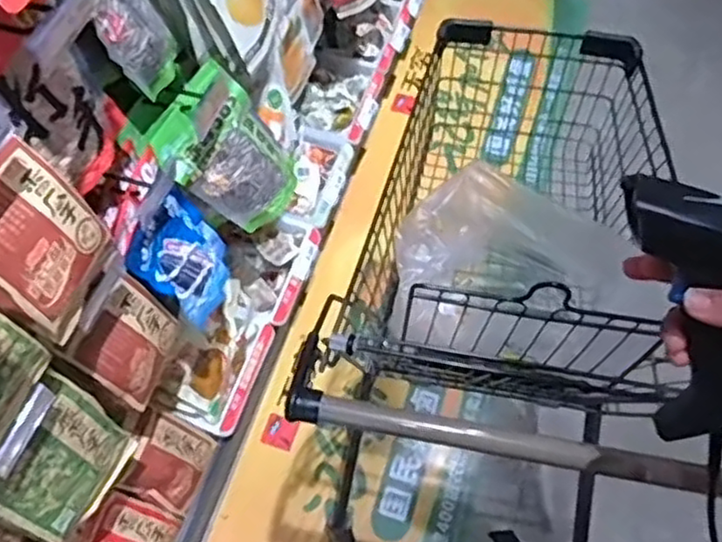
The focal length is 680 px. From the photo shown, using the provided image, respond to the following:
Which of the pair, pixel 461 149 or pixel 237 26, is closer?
pixel 237 26

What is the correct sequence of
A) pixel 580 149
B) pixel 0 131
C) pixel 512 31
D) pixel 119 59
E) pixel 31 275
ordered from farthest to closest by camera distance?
1. pixel 580 149
2. pixel 512 31
3. pixel 119 59
4. pixel 31 275
5. pixel 0 131

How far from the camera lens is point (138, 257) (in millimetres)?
934

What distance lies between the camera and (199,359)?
1341 millimetres

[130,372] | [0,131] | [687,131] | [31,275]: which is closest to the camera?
[0,131]

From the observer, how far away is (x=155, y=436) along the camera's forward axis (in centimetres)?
118.6

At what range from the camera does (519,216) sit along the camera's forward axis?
111.9 cm

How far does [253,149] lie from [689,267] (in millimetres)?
809

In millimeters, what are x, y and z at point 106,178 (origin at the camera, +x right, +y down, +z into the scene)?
(-348, -126, 928)

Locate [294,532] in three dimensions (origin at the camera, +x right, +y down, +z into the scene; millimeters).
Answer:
(-140, 552, 1440)

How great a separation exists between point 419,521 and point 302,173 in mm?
824

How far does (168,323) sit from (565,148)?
796mm

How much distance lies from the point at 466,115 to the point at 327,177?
18.25 inches

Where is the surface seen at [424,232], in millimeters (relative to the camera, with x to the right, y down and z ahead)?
(97, -59, 1045)

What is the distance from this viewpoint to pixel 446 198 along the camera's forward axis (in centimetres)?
107.0

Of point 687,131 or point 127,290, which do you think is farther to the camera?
point 687,131

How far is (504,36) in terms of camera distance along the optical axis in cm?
113.3

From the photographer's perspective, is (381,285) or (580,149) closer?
(381,285)

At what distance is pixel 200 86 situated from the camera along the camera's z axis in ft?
3.434

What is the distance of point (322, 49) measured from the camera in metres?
1.747

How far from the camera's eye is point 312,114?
1738mm

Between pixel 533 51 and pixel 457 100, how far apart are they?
0.161 meters

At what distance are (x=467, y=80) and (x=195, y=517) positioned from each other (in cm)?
98.3
